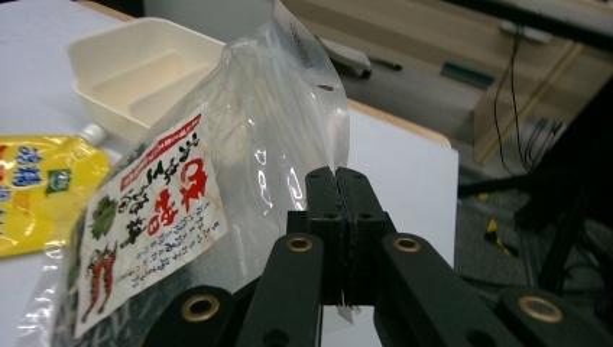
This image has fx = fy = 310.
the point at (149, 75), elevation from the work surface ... 4.7 cm
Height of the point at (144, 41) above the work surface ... 6.8 cm
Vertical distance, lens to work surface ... 26.0 cm
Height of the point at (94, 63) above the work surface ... 6.3 cm
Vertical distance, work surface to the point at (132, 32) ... 8.3 cm
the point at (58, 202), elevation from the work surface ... 0.0 cm
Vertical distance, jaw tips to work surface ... 18.0 cm
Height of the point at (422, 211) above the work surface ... 0.0 cm
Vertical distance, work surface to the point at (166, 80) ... 3.2 cm
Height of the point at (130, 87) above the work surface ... 4.3 cm
